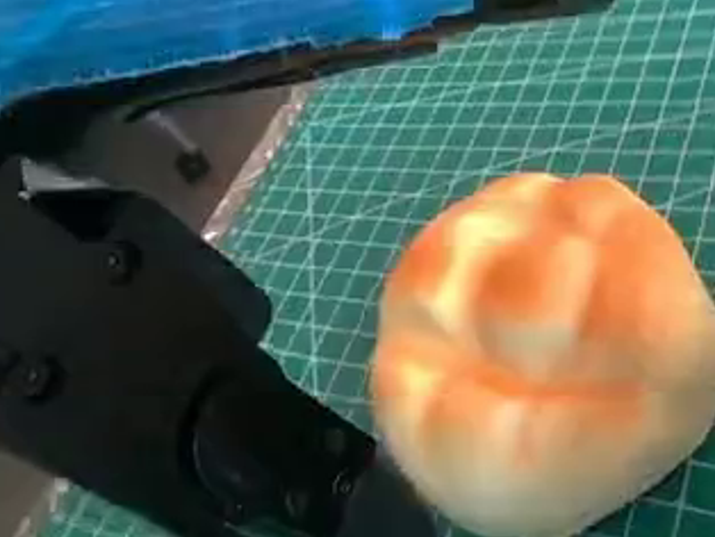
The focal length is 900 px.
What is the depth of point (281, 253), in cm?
27.9
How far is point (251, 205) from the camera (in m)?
0.301
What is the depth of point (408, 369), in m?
0.182
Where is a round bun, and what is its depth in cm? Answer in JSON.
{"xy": [547, 349], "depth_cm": 16.9}
